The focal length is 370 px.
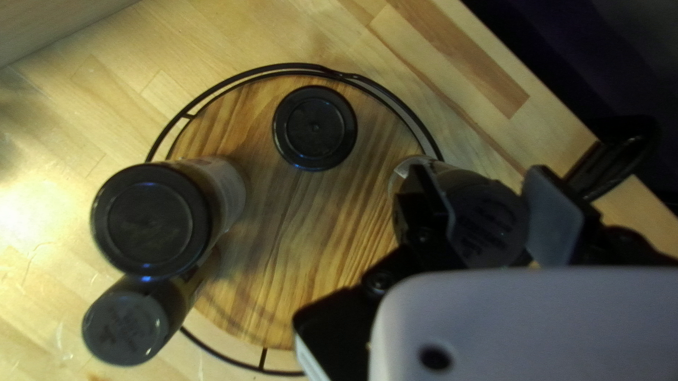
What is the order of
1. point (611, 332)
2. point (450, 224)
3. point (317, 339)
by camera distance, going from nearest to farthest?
point (611, 332) → point (317, 339) → point (450, 224)

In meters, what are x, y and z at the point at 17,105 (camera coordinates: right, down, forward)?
(-0.257, -0.065, 0.303)

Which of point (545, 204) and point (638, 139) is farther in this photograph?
point (638, 139)

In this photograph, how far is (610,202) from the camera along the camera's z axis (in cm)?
34.7

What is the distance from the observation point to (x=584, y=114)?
527 mm

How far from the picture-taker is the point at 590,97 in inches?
19.99

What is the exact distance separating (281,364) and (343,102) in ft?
0.84

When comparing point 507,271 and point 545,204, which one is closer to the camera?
point 507,271

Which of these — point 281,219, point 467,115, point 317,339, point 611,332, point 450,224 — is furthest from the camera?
point 467,115

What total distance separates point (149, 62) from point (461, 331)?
0.32 meters

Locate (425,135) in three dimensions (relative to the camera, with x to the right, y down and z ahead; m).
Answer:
(0.077, -0.042, 0.314)

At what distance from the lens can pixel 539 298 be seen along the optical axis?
74 millimetres

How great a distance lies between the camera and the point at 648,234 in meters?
0.35

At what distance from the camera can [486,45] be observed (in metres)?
0.32

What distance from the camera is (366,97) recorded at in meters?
0.30

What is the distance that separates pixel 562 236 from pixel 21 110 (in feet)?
1.26

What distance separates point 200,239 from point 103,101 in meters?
0.21

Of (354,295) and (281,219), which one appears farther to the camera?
(281,219)

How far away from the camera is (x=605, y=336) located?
0.07 m

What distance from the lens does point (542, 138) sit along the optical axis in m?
0.34

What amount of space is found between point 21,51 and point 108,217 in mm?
224

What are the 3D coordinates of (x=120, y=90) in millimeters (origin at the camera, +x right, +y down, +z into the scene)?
(-175, -78, 307)

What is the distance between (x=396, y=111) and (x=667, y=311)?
10.23 inches
